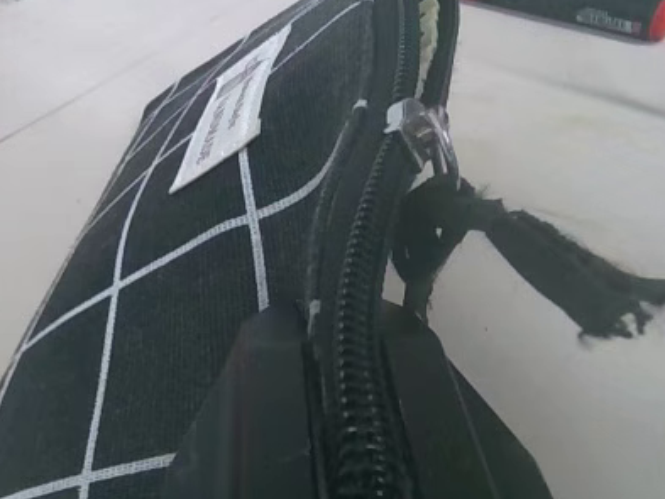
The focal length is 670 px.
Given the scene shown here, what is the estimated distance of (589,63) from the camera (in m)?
0.286

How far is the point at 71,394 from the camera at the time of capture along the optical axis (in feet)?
0.405

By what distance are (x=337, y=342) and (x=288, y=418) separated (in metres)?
0.011

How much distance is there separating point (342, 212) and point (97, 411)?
61 mm

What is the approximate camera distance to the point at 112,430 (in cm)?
11.1

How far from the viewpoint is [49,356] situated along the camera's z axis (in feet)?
0.452

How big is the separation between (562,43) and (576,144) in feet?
0.278

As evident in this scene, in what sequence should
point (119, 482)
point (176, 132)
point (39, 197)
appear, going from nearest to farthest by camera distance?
point (119, 482) → point (176, 132) → point (39, 197)

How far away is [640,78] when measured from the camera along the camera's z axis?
274mm

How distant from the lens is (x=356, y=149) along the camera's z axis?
0.328 feet

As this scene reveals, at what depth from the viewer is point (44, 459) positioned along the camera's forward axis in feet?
0.380

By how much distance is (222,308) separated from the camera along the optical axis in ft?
0.367

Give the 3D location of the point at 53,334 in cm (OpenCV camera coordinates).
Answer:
(-6.2, 1.9, 14.3)

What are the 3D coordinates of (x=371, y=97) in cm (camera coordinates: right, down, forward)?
(0.6, -2.4, 11.0)

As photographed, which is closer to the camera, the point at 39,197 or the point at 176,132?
the point at 176,132

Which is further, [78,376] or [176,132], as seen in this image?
[176,132]

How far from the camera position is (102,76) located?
0.309 meters

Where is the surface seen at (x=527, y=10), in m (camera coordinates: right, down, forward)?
(0.087, -0.108, 0.319)

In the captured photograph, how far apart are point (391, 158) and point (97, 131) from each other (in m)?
0.208

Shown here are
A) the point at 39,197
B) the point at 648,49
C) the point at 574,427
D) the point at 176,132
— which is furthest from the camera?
the point at 648,49

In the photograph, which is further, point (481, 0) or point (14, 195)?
point (481, 0)

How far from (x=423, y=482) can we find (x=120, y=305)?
0.090 metres

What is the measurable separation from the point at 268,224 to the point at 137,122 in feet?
0.580
